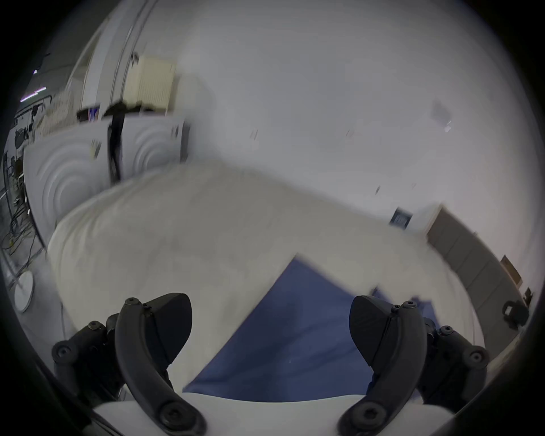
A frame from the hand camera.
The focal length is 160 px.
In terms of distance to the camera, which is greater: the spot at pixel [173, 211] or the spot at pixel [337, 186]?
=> The spot at pixel [337, 186].
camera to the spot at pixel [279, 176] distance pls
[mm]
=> 1159 mm.
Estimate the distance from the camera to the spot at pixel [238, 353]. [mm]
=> 231 mm.
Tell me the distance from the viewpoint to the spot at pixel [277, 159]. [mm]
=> 1112 mm.
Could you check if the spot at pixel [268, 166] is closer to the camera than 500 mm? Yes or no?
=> No.
